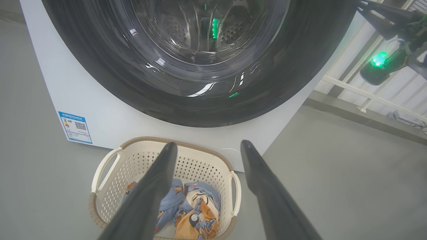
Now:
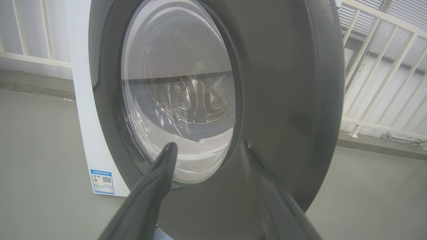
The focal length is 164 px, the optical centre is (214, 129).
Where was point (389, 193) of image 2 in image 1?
[387, 172]
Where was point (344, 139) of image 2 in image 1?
[351, 112]
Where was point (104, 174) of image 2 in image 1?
[77, 119]
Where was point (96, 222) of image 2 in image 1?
[70, 174]
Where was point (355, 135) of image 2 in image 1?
[364, 109]
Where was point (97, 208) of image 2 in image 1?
[72, 158]
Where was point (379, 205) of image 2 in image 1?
[376, 183]
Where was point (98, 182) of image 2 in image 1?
[71, 128]
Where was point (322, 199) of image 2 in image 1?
[322, 171]
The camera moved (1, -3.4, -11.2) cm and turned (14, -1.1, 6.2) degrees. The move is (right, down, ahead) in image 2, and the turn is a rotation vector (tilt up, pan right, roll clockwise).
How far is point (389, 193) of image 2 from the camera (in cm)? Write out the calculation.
In image 1: (387, 172)
Lens distortion: too large to triangulate
Depth ≈ 96.4 cm
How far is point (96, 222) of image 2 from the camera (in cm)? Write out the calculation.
In image 1: (70, 174)
Lens distortion: too large to triangulate
Depth ≈ 50.0 cm
